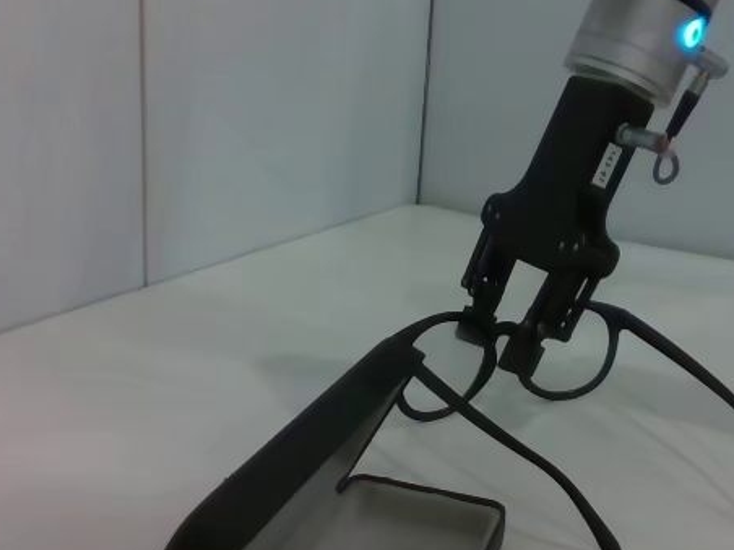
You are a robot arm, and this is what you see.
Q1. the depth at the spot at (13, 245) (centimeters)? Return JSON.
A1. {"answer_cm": 56.8}

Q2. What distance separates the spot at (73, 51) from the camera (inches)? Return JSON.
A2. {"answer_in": 22.6}

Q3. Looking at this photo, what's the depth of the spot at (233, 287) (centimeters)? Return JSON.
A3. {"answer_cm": 69.5}

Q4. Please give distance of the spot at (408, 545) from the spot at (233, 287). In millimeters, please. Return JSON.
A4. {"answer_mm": 347}

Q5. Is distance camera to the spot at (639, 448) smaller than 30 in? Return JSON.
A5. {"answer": true}

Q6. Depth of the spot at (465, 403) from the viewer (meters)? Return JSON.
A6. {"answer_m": 0.423}

